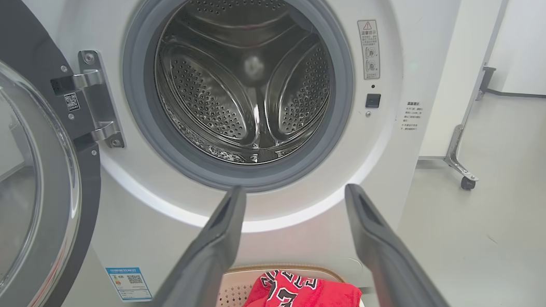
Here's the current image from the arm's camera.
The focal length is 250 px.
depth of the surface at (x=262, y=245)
Around 50.2 cm.
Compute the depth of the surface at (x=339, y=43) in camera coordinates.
I'd estimate 35.1 cm.
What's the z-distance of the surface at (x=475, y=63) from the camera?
94.1 cm or so.
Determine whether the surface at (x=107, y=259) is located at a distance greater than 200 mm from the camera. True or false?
True.
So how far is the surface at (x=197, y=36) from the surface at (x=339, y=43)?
The distance is about 22.0 cm.
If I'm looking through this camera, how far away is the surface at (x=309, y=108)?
It's roughly 42.7 cm from the lens.
